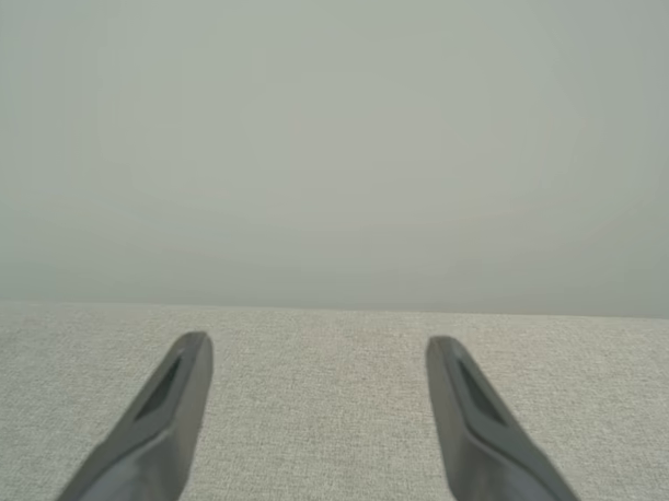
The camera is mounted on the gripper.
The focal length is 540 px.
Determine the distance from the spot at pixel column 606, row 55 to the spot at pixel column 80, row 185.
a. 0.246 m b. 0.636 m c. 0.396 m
b
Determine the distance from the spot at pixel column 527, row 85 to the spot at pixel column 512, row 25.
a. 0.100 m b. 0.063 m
b
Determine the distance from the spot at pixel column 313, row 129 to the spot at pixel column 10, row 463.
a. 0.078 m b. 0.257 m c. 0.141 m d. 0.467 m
d
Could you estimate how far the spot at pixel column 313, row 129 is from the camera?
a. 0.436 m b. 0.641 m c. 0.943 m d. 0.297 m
b
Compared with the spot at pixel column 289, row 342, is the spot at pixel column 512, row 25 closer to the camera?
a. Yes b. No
b
